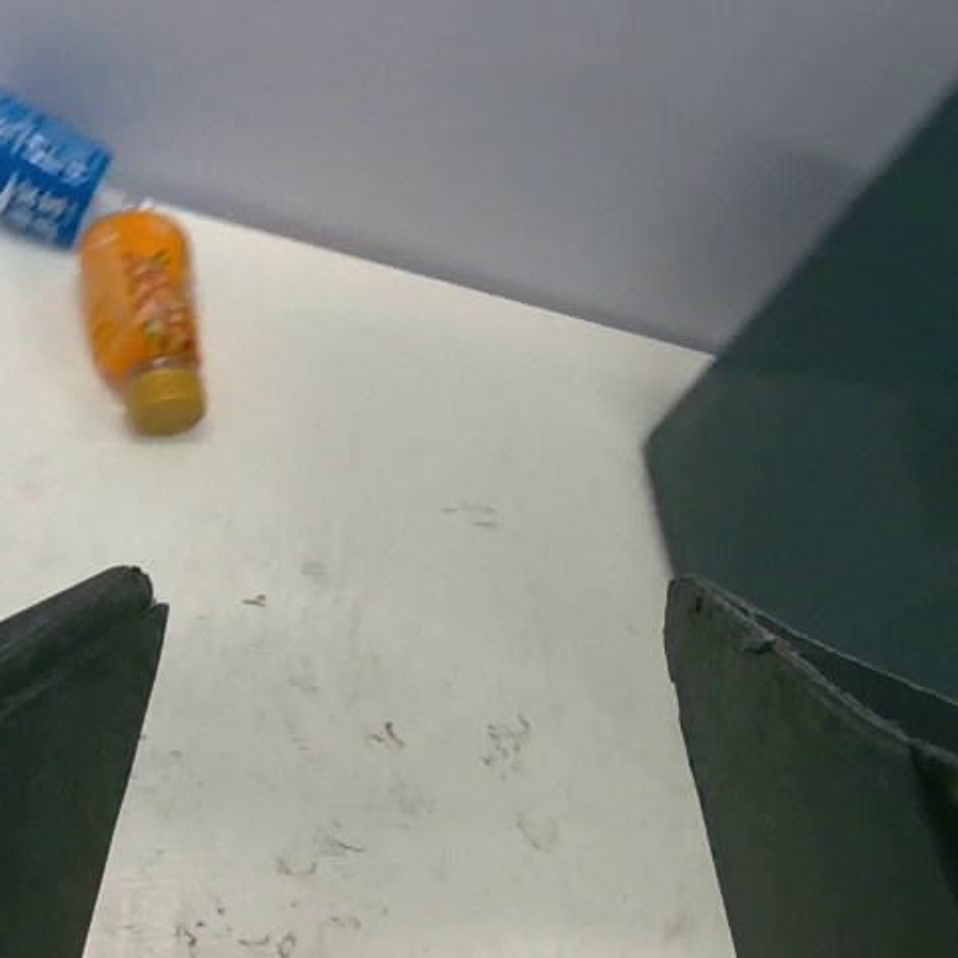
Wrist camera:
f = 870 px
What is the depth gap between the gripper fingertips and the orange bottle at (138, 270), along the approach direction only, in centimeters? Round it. around 29 cm
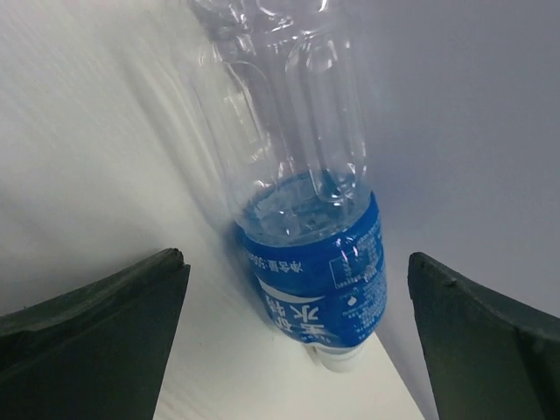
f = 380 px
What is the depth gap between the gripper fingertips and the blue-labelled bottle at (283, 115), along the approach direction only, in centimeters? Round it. around 8 cm
